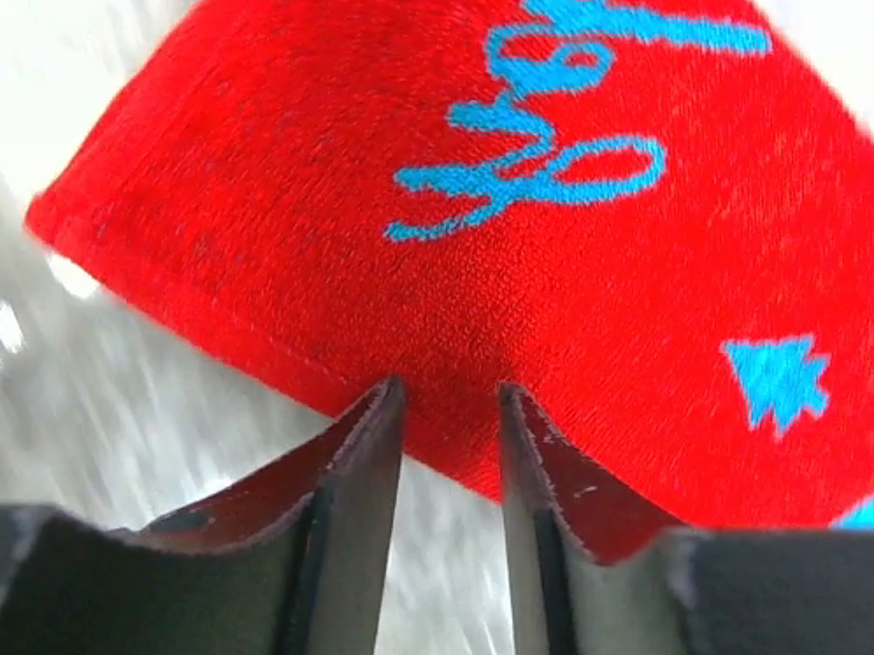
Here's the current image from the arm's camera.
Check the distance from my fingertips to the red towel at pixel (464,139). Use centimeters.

5.4 centimeters in a straight line.

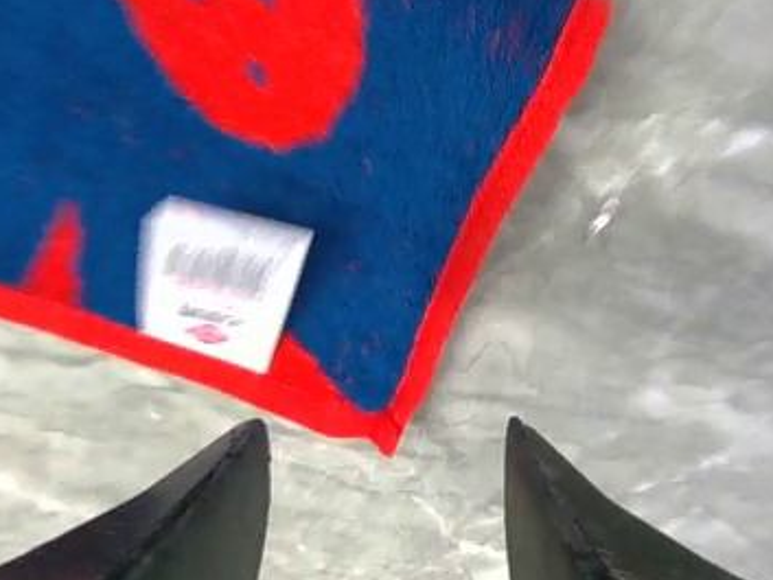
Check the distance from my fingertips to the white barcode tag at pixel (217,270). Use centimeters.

7.0 centimeters in a straight line.

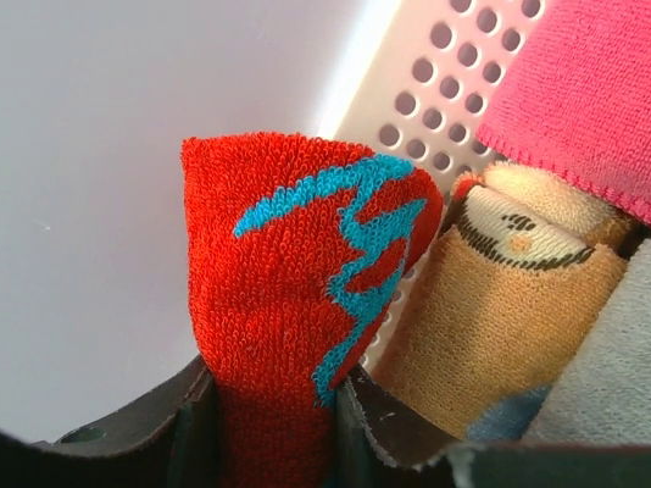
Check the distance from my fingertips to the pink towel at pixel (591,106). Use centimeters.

10.8 centimeters in a straight line.

